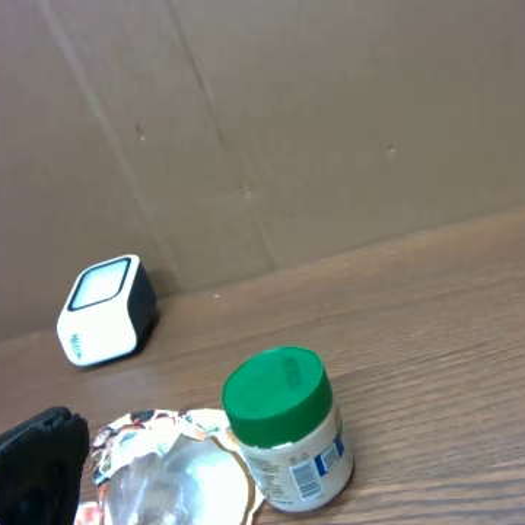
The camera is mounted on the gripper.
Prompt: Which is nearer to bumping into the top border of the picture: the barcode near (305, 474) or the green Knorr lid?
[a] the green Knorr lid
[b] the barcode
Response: a

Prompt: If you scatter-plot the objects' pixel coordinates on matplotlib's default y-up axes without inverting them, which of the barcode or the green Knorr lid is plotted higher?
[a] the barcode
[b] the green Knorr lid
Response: a

